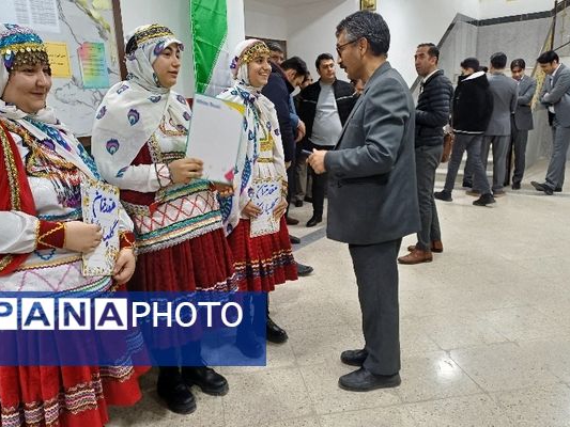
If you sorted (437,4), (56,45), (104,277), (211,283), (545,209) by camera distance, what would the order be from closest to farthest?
1. (104,277)
2. (211,283)
3. (56,45)
4. (545,209)
5. (437,4)

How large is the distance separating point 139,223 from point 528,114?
5668 millimetres

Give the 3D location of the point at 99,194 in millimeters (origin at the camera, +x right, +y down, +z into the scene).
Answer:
(-558, -56, 1325)

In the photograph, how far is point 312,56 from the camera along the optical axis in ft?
20.0

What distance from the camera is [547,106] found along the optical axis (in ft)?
18.3

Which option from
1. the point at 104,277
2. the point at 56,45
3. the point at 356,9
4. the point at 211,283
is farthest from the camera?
the point at 356,9

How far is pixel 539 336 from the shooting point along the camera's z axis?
2256mm

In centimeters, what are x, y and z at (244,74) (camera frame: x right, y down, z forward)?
(-19, -66, 208)

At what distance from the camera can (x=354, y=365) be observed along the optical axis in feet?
6.84

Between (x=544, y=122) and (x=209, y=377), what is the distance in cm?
757

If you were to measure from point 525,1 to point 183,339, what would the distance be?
9437mm

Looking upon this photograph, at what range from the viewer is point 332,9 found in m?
5.86

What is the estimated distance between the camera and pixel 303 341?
7.60ft

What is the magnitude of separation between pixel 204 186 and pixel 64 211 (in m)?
0.57

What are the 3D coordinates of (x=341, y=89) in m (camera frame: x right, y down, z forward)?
(0.57, -1.26, 4.45)

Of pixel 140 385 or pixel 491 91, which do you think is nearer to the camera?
pixel 140 385

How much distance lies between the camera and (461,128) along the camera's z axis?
4.87 m

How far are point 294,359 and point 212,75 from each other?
199 cm

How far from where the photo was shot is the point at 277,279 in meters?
2.29

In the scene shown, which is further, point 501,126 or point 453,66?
point 453,66

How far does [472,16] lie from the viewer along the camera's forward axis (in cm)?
856

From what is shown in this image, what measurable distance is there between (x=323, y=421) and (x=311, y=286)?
132 centimetres
